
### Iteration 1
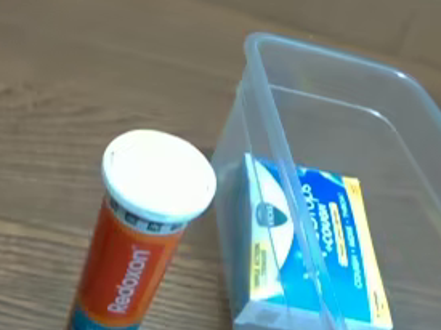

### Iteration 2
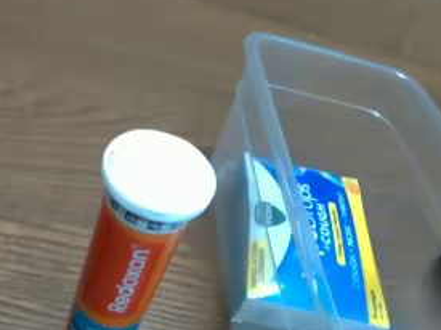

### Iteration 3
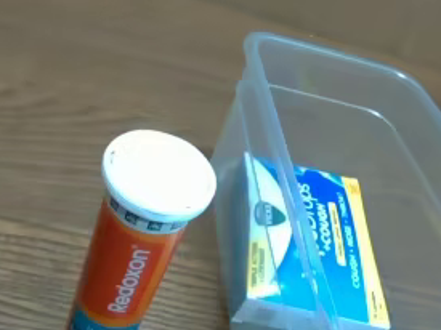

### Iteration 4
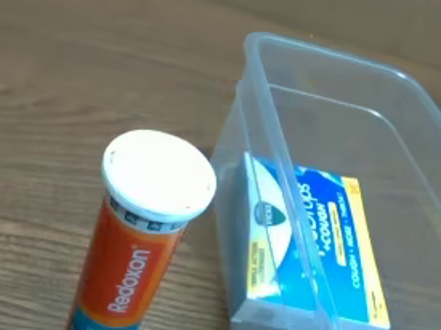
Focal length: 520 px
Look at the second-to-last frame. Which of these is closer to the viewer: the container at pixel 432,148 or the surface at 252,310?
Of the surface at 252,310 and the container at pixel 432,148, the one nearer the lens is the surface at 252,310.
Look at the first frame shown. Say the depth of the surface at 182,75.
The distance between the camera and the surface at 182,75 comes out to 459 mm.
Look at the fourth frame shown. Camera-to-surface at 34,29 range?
The photo places the surface at 34,29 at a depth of 434 mm.
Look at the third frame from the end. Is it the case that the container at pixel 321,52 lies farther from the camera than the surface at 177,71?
no
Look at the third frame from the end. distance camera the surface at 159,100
Relative to the camera, the surface at 159,100 sits at a depth of 420 mm.
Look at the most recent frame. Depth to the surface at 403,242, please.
Looking through the camera, the surface at 403,242 is about 397 mm away.
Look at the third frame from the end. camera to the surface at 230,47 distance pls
From where the picture was taken, the surface at 230,47 is about 535 mm away.
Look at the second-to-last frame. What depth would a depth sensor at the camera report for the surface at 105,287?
Relative to the camera, the surface at 105,287 sits at a depth of 165 mm.
